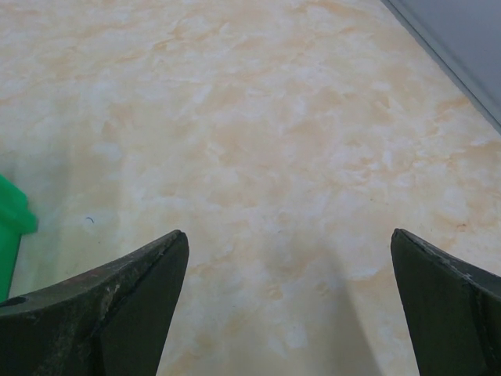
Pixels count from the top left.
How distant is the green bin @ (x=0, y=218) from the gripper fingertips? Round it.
17 cm

